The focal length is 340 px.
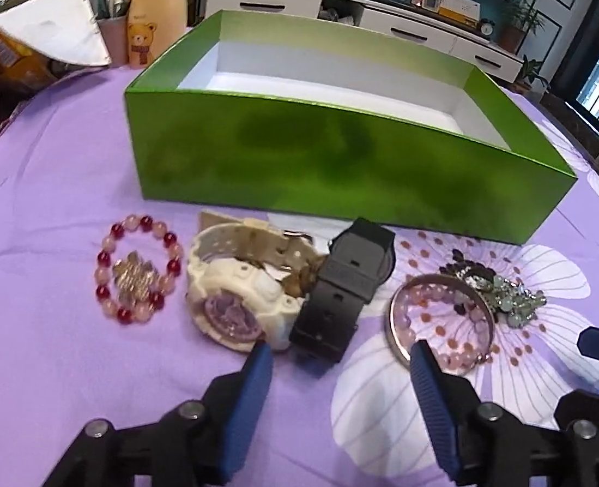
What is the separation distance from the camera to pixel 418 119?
32.0cm

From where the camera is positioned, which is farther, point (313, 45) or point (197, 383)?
point (313, 45)

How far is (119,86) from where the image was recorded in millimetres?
285

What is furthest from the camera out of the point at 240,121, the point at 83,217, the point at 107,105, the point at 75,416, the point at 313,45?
the point at 313,45

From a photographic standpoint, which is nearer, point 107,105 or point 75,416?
point 75,416

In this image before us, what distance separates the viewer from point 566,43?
1715mm

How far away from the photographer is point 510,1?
1531 millimetres

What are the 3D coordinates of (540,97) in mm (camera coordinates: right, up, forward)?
(2046, 1325, 2151)

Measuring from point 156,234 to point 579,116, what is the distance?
123.08 inches

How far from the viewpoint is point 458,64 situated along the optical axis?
29.7 cm

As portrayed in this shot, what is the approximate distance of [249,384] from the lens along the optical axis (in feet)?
0.30

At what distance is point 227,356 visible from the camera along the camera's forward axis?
0.14 metres

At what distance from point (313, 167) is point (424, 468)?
158mm

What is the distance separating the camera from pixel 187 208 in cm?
19.2

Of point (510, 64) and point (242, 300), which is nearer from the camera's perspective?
point (242, 300)

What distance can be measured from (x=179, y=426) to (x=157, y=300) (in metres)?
0.09

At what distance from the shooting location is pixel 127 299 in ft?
0.47

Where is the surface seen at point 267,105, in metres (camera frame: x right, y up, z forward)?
(-0.016, 0.064, 0.146)

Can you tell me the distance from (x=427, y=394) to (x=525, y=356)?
0.377 ft

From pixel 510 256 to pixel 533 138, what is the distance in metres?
0.10

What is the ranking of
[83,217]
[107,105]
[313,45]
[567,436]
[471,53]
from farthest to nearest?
[471,53]
[313,45]
[107,105]
[83,217]
[567,436]

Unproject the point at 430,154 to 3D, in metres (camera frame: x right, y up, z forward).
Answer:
(0.068, 0.048, 0.163)

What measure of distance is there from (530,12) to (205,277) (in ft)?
9.08
